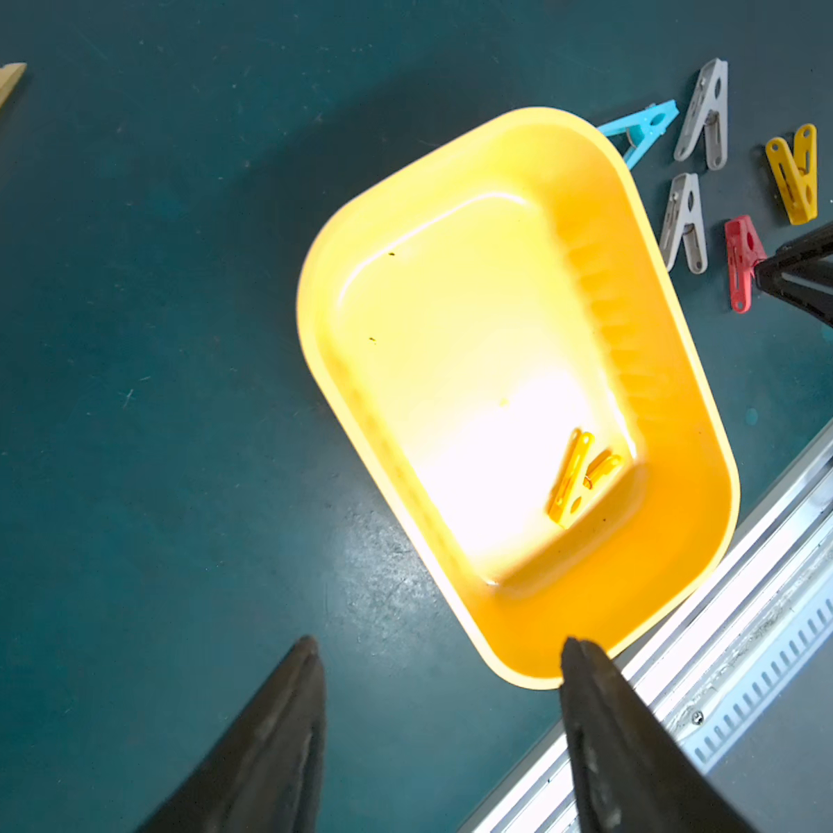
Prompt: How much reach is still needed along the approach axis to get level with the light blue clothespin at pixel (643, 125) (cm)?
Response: ~24.7 centimetres.

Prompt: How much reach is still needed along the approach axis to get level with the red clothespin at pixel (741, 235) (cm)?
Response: ~25.2 centimetres.

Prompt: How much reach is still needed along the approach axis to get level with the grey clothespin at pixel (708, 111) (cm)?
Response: ~26.4 centimetres.

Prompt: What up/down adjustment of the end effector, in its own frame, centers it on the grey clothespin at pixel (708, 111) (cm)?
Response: 11.1 centimetres up.

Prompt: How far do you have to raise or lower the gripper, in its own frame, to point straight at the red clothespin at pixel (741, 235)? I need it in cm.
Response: 4.5 centimetres up.

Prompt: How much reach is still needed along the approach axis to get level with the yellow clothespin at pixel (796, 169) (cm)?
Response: ~27.1 centimetres.

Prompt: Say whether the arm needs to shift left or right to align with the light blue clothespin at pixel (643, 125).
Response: Right.

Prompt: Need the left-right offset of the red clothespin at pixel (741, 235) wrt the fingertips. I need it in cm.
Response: 18.7 centimetres right.

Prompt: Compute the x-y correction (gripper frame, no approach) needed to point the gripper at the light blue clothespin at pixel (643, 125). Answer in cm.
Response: 11.1 centimetres right, then 10.3 centimetres up.

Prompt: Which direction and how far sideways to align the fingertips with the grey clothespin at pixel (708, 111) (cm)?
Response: 15.5 centimetres right.

